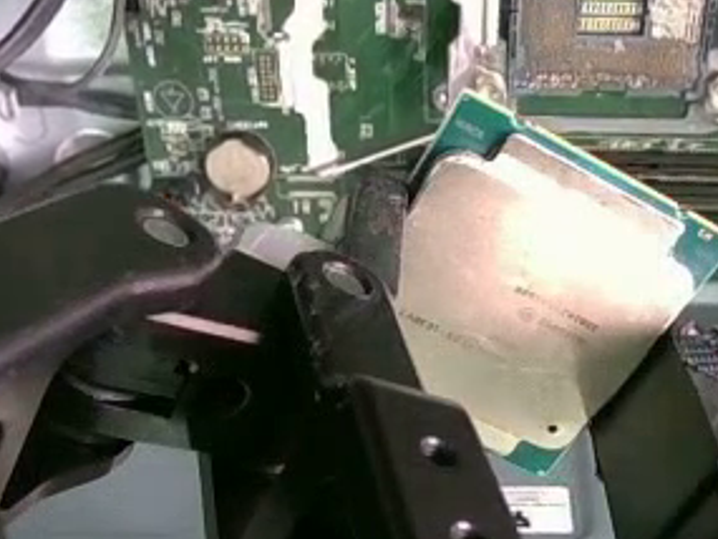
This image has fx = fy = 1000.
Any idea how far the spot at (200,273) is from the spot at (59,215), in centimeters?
approx 1.5 centimeters
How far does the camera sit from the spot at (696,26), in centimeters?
Roughly 28.5 centimeters from the viewpoint.
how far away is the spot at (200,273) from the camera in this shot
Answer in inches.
Approximately 4.2 inches.
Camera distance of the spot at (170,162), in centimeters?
Close to 33.0 centimeters.
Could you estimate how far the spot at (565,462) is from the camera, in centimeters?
The spot at (565,462) sits about 26.1 centimeters away.
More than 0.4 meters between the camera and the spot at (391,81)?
no
